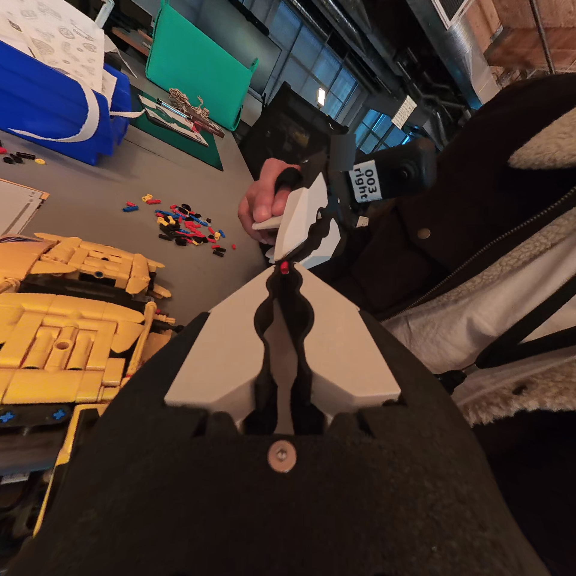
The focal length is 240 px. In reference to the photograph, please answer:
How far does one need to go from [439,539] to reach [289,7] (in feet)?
24.444

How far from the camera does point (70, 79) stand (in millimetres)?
289

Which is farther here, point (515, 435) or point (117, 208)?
point (117, 208)

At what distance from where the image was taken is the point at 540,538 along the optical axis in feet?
0.575

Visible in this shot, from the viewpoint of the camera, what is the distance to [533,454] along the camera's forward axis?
19.6 centimetres

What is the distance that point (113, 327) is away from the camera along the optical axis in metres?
0.144

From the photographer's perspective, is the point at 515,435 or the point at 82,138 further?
the point at 82,138

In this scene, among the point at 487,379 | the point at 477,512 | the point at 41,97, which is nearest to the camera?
the point at 477,512

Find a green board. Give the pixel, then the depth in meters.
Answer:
[193, 65], 1.022 meters

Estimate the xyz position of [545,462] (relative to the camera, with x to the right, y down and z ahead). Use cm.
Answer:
(20.2, 13.7, 18.9)

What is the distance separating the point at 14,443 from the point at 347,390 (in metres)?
0.132

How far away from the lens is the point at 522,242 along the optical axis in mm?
235

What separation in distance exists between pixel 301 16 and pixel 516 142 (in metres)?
7.110

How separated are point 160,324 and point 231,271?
0.189 m

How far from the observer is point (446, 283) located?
280 millimetres

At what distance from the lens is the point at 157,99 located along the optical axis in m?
0.844

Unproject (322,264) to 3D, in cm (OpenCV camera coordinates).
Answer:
(6.0, -4.0, 41.2)

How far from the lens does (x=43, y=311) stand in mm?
131

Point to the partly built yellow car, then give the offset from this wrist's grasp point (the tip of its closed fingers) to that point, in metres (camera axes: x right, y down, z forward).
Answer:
(62, 327), offset (-0.121, 0.036, -0.023)
